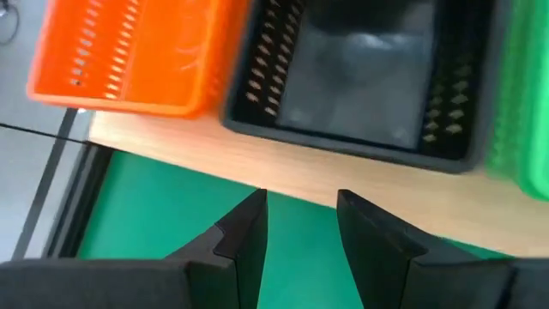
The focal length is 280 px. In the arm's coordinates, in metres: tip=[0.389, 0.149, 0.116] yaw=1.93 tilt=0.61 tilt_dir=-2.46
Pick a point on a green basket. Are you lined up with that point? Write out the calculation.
Green basket: pixel (517, 162)
Where the gripper would land if lowered vertically: (322, 213)
Gap right in the picture ~ 0.085 m
Gap up in the picture ~ 0.016 m
Picture right, in the arm's axes = (cos(yaw), sin(yaw)) = (cos(1.93), sin(1.93)) = (-0.352, 0.936)
Picture up, in the arm's axes = (-sin(yaw), cos(yaw)) = (-0.936, -0.352)
Move = gap right * picture right + gap up * picture up = 0.085 * (-0.352, 0.936) + 0.016 * (-0.936, -0.352) = (-0.045, 0.074) m
Goal = tip + move = (0.389, 0.149) + (-0.045, 0.074) = (0.344, 0.223) m
Distance to move = sqrt((-0.045)**2 + 0.074**2) = 0.087 m
Lined up (within 0.02 m)? 0.087 >= 0.02, so no
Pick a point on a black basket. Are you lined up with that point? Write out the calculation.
Black basket: pixel (469, 21)
Where the gripper would land if lowered vertically: (322, 213)
Gap right in the picture ~ 0.084 m
Gap up in the picture ~ 0.093 m
Picture right, in the arm's axes = (cos(yaw), sin(yaw)) = (cos(1.93), sin(1.93)) = (-0.352, 0.936)
Picture up, in the arm's axes = (-sin(yaw), cos(yaw)) = (-0.936, -0.352)
Move = gap right * picture right + gap up * picture up = 0.084 * (-0.352, 0.936) + 0.093 * (-0.936, -0.352) = (-0.117, 0.046) m
Goal = tip + move = (0.389, 0.149) + (-0.117, 0.046) = (0.272, 0.195) m
Distance to move = sqrt((-0.117)**2 + 0.046**2) = 0.126 m
Lined up (within 0.02 m)? 0.126 >= 0.02, so no
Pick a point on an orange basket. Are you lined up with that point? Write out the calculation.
Orange basket: pixel (135, 56)
Where the gripper would land if lowered vertically: (322, 213)
Gap right in the picture ~ -0.136 m
Gap up in the picture ~ 0.121 m
Picture right, in the arm's axes = (cos(yaw), sin(yaw)) = (cos(1.93), sin(1.93)) = (-0.352, 0.936)
Picture up, in the arm's axes = (-sin(yaw), cos(yaw)) = (-0.936, -0.352)
Move = gap right * picture right + gap up * picture up = -0.136 * (-0.352, 0.936) + 0.121 * (-0.936, -0.352) = (-0.065, -0.170) m
Goal = tip + move = (0.389, 0.149) + (-0.065, -0.170) = (0.324, -0.021) m
Distance to move = sqrt((-0.065)**2 + (-0.170)**2) = 0.182 m
Lined up (within 0.02 m)? 0.182 >= 0.02, so no
